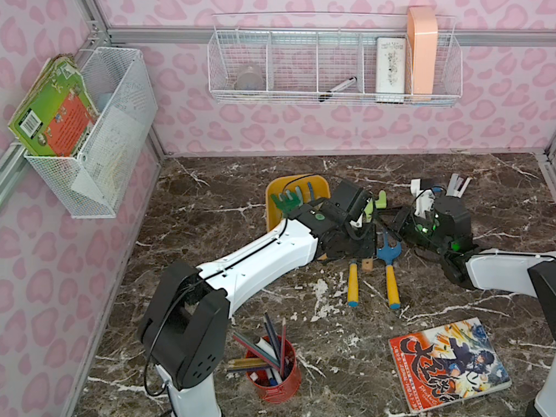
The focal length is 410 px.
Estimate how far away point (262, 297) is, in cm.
94.1
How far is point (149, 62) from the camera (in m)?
1.04
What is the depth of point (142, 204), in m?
1.18
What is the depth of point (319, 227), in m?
0.63
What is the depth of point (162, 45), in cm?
101.0
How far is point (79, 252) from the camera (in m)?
0.91
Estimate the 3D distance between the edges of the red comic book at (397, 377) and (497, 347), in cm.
22.0
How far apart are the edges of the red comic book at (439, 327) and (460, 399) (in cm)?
13.9
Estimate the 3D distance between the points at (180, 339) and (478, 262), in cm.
47.5
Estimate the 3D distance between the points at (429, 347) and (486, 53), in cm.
71.4
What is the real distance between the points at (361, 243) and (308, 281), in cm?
24.7
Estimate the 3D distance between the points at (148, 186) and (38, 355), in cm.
54.6
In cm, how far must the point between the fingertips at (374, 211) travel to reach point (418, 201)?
10.7
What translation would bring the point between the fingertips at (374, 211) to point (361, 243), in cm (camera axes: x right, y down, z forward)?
-3.7, 5.3, -13.9
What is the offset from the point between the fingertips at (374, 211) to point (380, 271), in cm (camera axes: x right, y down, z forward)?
2.2, 14.8, 6.2
